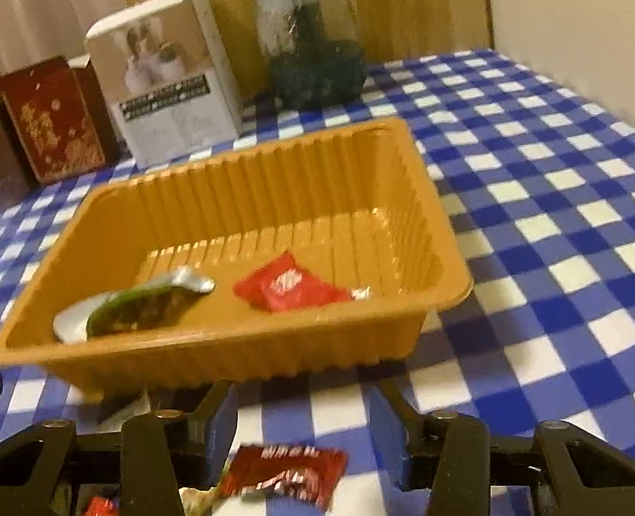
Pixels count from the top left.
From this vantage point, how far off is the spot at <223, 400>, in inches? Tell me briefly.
The spot at <223, 400> sits 4.5 inches from the camera.
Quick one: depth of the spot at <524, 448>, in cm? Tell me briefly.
In camera coordinates, the spot at <524, 448> has a depth of 8.4 centimeters.
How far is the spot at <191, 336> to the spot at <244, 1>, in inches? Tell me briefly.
The distance of the spot at <191, 336> from the spot at <244, 1> is about 21.6 inches.
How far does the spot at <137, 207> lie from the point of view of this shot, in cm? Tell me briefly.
In camera coordinates, the spot at <137, 207> has a depth of 41.3 centimeters.
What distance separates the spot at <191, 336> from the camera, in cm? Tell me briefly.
The distance between the lens and the spot at <191, 336> is 23.4 centimeters.
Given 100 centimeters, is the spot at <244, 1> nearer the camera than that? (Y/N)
Y.
